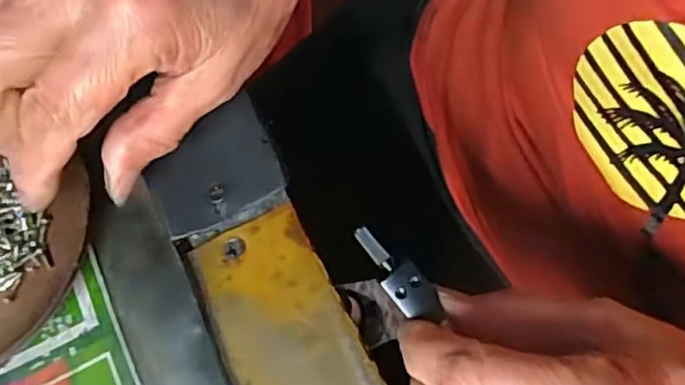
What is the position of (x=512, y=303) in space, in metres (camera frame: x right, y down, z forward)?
(0.056, 0.036, 0.210)

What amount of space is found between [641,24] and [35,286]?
234 millimetres

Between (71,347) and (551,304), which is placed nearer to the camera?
(551,304)

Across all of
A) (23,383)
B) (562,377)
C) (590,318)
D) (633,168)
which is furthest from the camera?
(633,168)

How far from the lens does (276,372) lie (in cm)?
23.1

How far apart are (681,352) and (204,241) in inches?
6.51

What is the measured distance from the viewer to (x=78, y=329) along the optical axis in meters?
0.235

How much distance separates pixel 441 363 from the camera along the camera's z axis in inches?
7.36

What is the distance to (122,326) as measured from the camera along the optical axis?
23.3 cm

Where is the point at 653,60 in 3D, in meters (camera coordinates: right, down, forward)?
(0.108, -0.046, 0.224)

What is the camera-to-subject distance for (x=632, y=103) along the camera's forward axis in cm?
24.3

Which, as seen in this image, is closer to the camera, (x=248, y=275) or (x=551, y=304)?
(x=551, y=304)

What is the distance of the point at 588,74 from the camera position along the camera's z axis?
10.03 inches

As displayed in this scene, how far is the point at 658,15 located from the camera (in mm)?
218

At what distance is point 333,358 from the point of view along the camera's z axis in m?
0.233

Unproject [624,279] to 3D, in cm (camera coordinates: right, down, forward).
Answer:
(12.3, 3.8, 28.0)

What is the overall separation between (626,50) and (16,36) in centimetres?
20.3

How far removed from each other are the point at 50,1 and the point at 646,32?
0.195 meters

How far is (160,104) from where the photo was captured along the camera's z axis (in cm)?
21.8

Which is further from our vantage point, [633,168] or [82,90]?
[633,168]

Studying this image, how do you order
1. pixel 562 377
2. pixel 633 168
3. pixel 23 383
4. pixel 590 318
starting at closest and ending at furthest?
pixel 562 377, pixel 590 318, pixel 23 383, pixel 633 168

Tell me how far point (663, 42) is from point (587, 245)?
0.105 m

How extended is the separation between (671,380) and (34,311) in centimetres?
20.6
